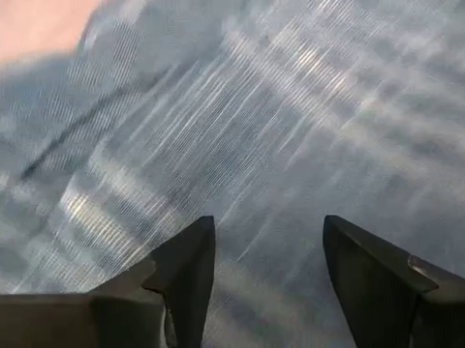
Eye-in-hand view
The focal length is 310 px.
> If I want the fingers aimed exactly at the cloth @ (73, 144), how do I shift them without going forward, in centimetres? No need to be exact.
left: 7 cm; up: 3 cm
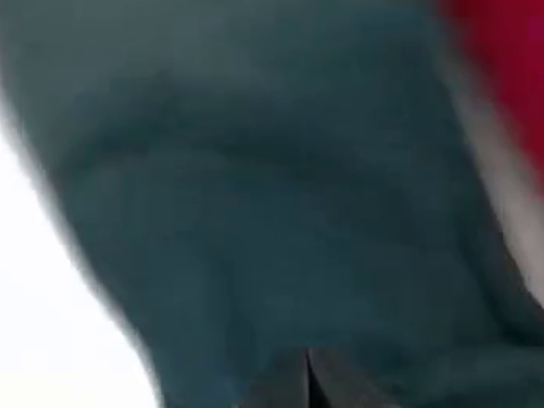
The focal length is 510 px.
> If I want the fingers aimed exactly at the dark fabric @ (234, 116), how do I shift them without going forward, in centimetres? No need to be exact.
left: 2 cm; up: 4 cm
